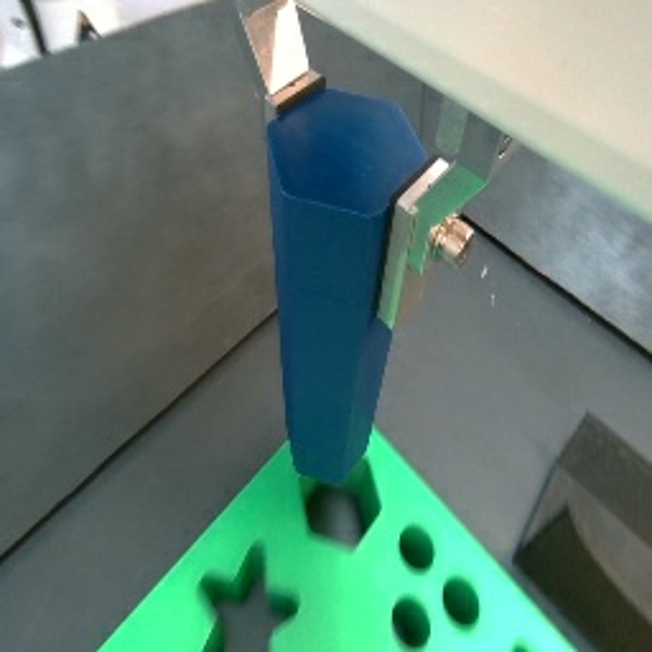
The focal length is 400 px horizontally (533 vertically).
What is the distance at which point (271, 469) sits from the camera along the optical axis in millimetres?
258

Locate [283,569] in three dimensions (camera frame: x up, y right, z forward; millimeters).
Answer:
(-103, -20, 227)

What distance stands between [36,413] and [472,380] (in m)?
0.346

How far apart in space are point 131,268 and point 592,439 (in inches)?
14.61

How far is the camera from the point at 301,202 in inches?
4.33

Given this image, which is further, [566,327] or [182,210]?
[566,327]

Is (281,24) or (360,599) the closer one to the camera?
(281,24)

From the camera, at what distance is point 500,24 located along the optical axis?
68mm

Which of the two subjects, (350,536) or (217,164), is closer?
(350,536)

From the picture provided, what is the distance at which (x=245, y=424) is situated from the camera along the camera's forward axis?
12.89 inches

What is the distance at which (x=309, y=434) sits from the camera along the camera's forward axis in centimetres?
18.7

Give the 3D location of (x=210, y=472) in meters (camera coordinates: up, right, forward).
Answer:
(-0.083, -0.083, 0.305)

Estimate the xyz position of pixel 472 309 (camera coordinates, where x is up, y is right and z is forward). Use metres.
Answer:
(0.015, 0.158, 0.409)

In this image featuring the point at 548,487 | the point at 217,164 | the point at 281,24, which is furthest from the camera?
the point at 217,164

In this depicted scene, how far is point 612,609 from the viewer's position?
23.8 cm

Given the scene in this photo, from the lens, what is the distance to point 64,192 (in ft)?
0.918

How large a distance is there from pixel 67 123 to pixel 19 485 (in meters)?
0.191

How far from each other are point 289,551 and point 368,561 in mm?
46

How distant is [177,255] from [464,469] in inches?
10.52

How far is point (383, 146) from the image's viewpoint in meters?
0.125

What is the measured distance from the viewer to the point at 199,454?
31.2cm

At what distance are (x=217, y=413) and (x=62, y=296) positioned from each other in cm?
13.0

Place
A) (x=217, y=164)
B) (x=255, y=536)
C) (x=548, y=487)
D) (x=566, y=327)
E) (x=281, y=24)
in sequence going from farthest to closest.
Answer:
(x=566, y=327) → (x=217, y=164) → (x=548, y=487) → (x=255, y=536) → (x=281, y=24)
